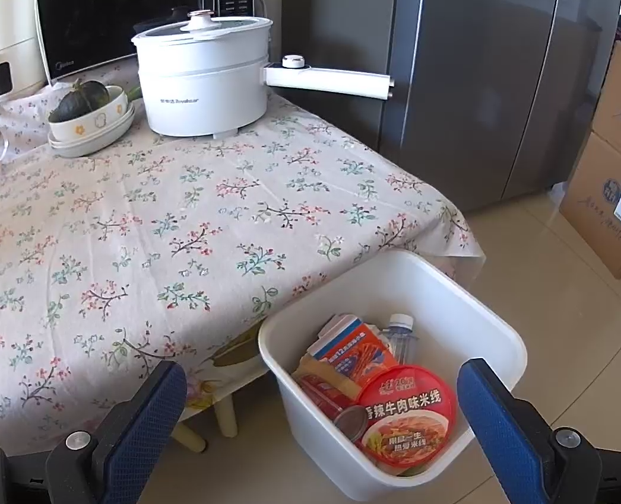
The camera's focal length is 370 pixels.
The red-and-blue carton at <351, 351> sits 41.2 centimeters from the camera.
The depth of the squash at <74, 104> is 48.7 centimeters.
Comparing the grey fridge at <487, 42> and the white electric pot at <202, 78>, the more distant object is the grey fridge.
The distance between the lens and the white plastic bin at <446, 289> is 40.6 centimeters.
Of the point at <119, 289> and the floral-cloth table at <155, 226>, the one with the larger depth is the floral-cloth table at <155, 226>.
